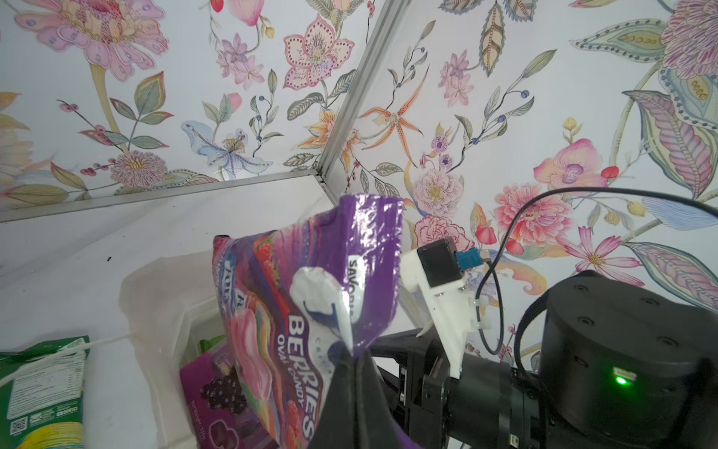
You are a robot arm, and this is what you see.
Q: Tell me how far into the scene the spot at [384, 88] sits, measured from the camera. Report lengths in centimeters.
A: Roughly 63 centimeters from the viewpoint.
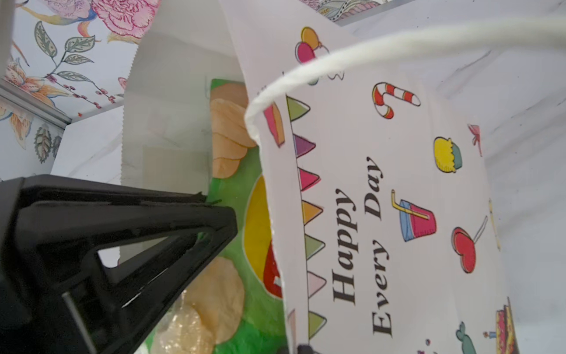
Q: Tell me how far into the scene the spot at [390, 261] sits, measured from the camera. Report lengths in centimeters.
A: Roughly 14 centimeters from the viewpoint.
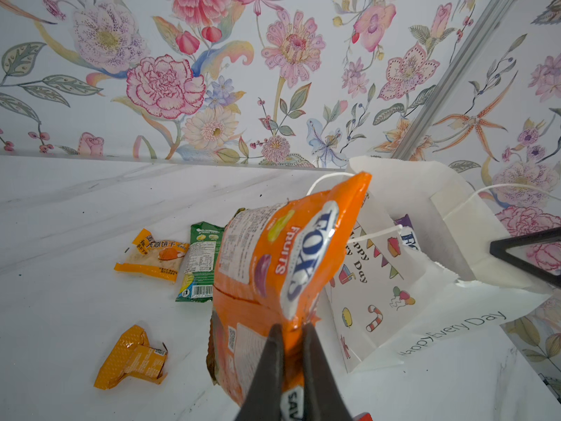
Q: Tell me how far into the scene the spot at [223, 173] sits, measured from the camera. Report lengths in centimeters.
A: Roughly 64 centimeters from the viewpoint.
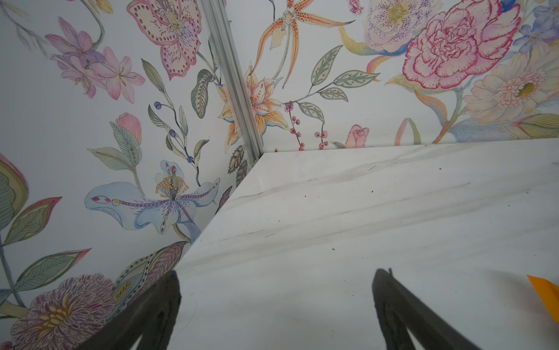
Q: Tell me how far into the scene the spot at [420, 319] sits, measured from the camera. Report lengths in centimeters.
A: Roughly 7 centimeters from the viewpoint.
